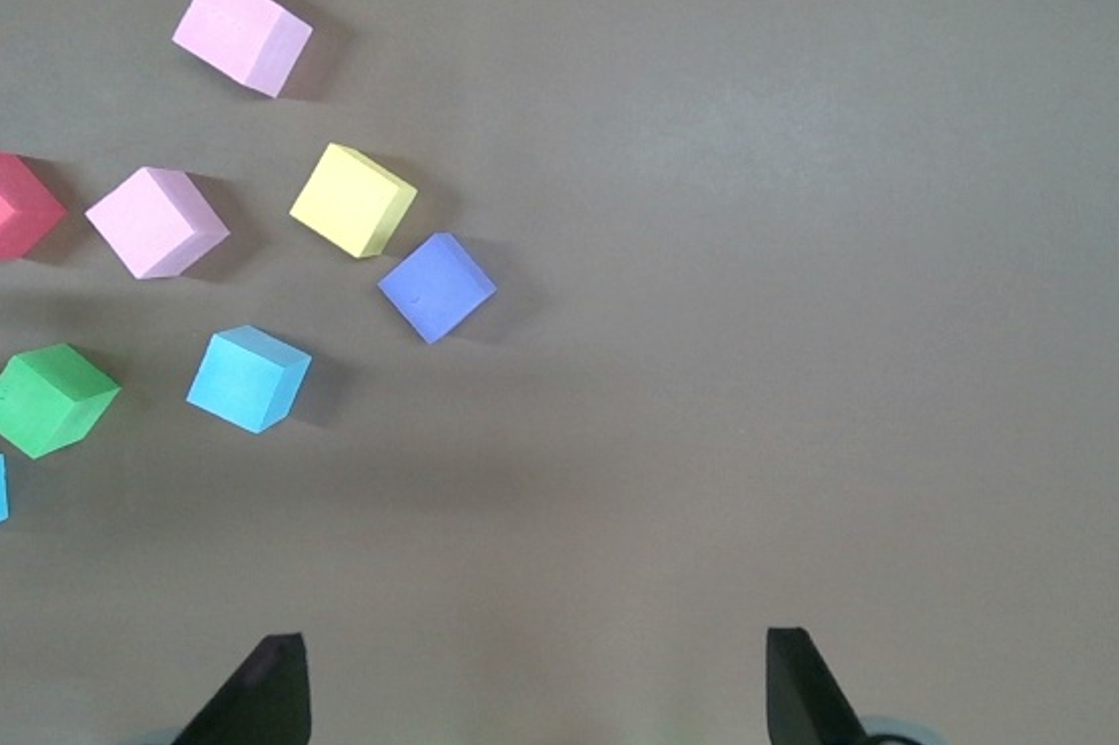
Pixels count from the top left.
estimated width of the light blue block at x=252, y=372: 7.5 centimetres
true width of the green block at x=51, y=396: 8.1 centimetres
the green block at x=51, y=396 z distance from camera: 60.3 centimetres
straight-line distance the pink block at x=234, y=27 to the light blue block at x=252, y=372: 25.3 centimetres
